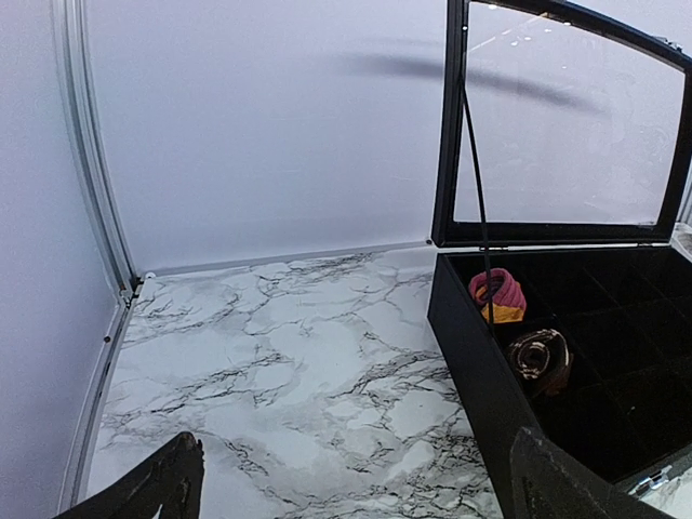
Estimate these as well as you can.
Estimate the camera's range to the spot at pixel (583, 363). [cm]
roughly 23 centimetres
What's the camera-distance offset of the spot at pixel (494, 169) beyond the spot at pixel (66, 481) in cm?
roughly 13 centimetres
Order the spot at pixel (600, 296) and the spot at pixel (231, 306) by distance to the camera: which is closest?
the spot at pixel (600, 296)
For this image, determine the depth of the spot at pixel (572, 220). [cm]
roughly 35 centimetres
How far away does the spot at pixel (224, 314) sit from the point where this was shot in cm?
roughly 37 centimetres
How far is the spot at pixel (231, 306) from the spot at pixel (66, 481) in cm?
roughly 24 centimetres
